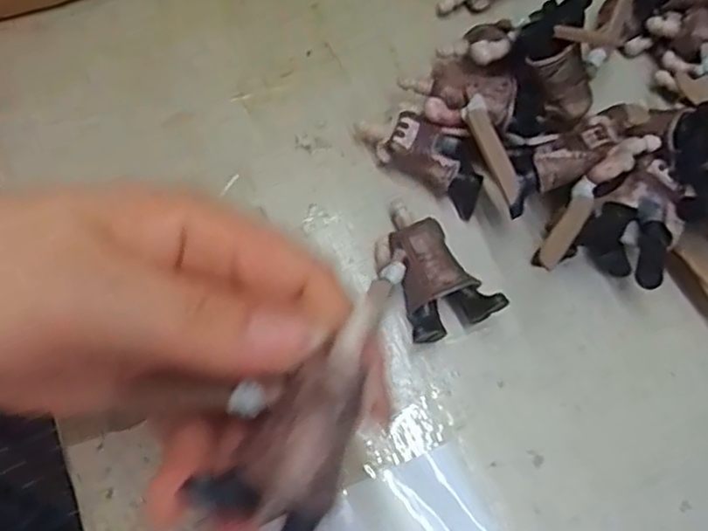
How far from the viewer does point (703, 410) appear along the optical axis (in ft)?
0.847

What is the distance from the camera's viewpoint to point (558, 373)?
0.860ft

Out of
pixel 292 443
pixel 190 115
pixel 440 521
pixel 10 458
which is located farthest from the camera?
pixel 10 458

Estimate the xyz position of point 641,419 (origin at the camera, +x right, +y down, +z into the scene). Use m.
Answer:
(0.110, 0.059, 0.256)

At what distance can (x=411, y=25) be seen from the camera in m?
0.313

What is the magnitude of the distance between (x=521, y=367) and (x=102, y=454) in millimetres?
166

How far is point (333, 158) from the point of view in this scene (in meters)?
0.295

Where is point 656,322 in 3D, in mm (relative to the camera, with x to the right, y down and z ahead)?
(123, 23, 270)

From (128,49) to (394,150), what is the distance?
142 mm

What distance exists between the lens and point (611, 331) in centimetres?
26.7

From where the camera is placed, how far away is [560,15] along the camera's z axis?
0.875 feet

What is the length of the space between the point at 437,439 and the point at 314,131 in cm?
14.3

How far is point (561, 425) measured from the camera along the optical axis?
0.839 feet

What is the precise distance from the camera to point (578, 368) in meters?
0.262

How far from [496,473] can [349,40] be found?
204mm

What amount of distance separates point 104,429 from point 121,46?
7.03 inches

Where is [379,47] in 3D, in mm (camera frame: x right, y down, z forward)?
(12, -102, 311)

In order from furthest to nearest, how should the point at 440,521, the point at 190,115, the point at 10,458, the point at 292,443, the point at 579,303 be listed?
the point at 10,458, the point at 190,115, the point at 579,303, the point at 440,521, the point at 292,443

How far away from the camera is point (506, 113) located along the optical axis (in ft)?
0.887

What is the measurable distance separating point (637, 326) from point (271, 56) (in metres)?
0.200

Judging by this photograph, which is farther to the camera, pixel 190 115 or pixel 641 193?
pixel 190 115

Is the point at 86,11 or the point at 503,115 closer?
the point at 503,115

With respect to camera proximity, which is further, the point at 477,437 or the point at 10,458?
the point at 10,458
